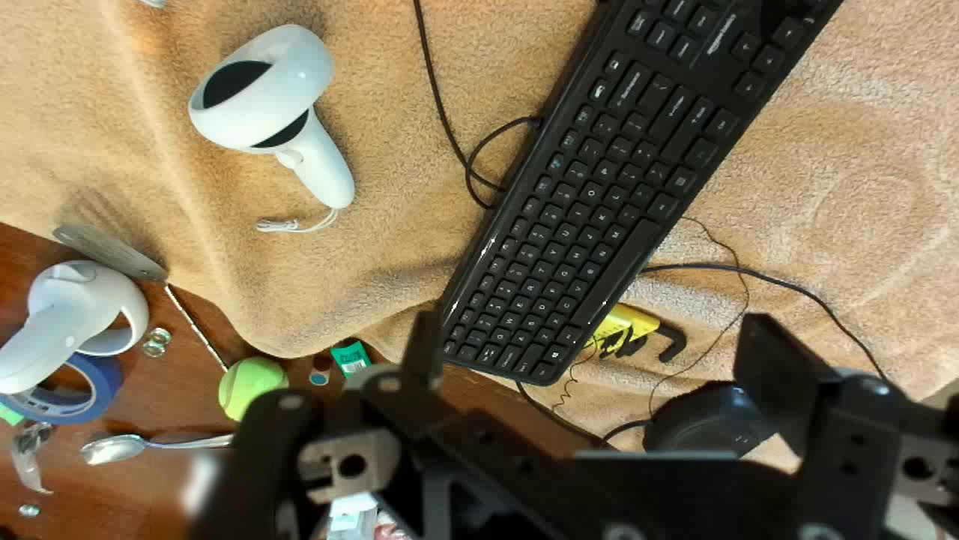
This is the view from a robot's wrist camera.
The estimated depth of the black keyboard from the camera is 37.3 cm.
